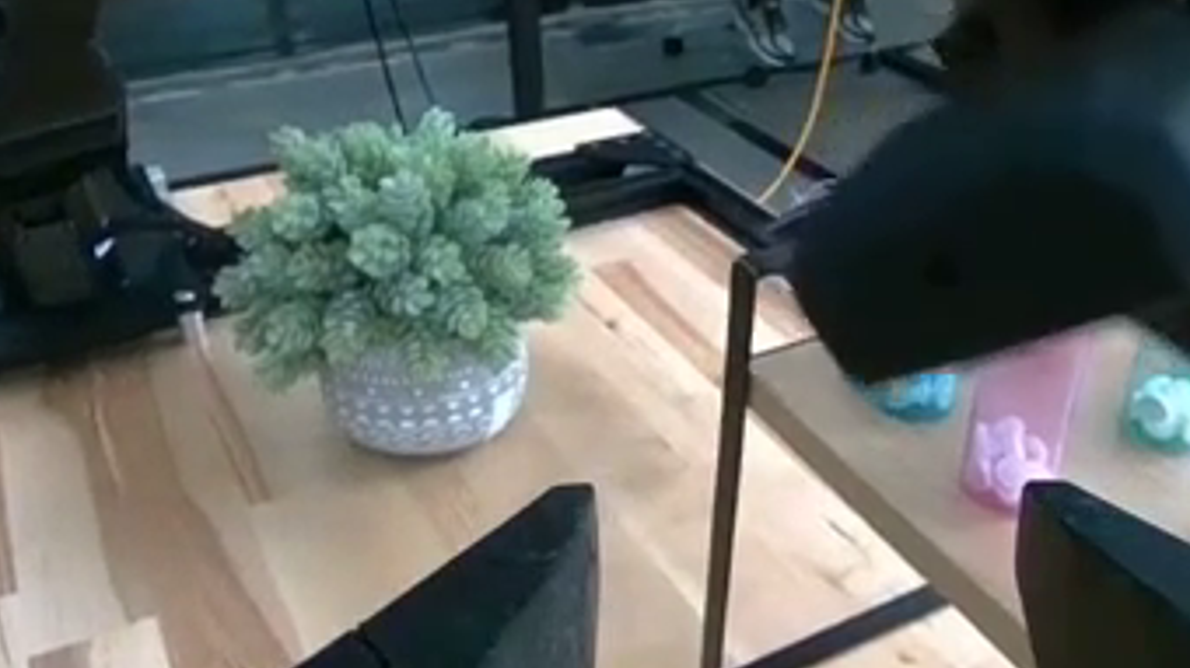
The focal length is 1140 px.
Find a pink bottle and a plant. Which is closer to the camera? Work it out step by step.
Pink bottle: at (1027, 382), depth: about 24.8 cm
Plant: at (404, 246), depth: about 44.6 cm
Comparison: 24.8 < 44.6
Closer: pink bottle
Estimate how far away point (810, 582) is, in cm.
45.3
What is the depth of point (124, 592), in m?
0.438
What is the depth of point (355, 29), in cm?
359.2
